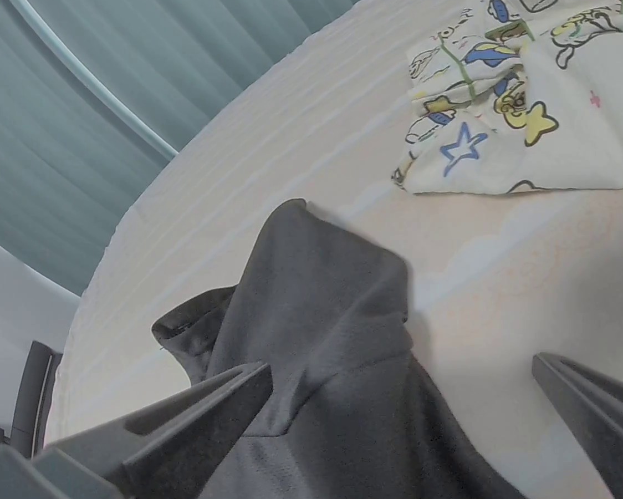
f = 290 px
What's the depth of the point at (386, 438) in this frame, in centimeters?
7.6 cm
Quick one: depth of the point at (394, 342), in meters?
0.093 m
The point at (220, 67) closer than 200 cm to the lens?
yep
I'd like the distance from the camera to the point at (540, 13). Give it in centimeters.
10.2 cm
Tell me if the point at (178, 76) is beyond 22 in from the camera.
yep
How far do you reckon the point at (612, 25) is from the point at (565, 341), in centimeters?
13.3 cm
